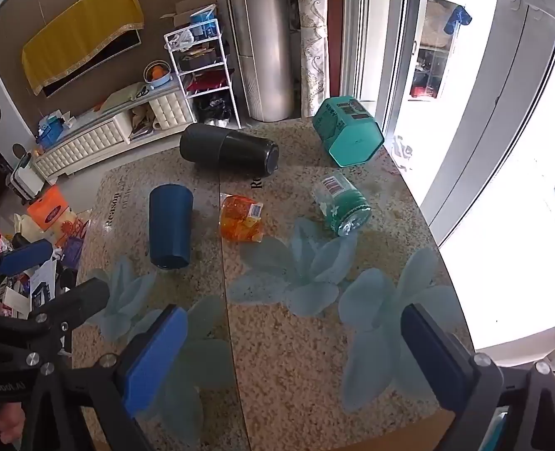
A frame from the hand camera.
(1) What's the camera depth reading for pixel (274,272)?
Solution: 14.2 inches
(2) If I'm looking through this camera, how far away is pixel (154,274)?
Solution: 14.9 inches
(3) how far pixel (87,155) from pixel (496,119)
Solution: 104.4 inches
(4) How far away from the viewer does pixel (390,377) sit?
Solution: 10.3 inches
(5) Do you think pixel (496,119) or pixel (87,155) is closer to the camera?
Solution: pixel (496,119)
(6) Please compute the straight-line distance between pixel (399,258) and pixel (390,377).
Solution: 6.9 inches
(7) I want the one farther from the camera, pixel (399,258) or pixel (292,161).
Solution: pixel (292,161)
